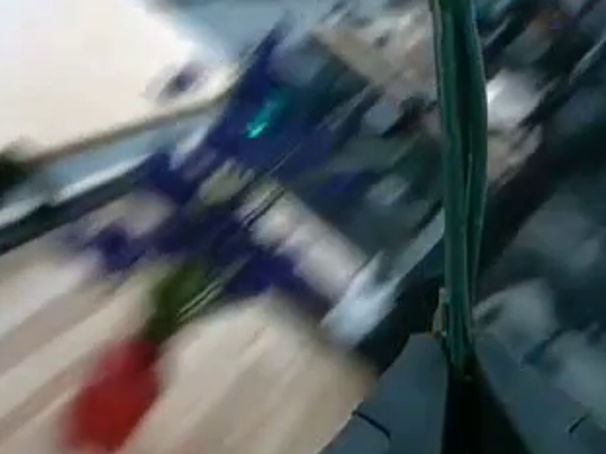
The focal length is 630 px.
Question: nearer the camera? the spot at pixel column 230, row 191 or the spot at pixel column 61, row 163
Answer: The spot at pixel column 230, row 191

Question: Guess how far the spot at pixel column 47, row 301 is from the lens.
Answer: 24.8 in

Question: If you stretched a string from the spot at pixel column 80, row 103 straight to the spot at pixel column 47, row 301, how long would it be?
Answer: 14.0 in

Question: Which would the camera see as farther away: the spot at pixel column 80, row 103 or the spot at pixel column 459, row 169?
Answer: The spot at pixel column 80, row 103

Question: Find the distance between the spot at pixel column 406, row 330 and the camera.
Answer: 32.3 in

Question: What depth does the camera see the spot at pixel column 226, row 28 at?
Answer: 137.3 in

